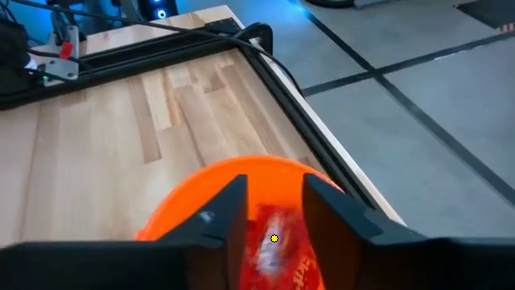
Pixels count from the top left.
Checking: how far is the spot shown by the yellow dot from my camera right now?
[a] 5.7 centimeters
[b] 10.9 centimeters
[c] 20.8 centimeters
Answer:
[c] 20.8 centimeters
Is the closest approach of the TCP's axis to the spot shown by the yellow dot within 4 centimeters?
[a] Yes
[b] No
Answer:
[b] No
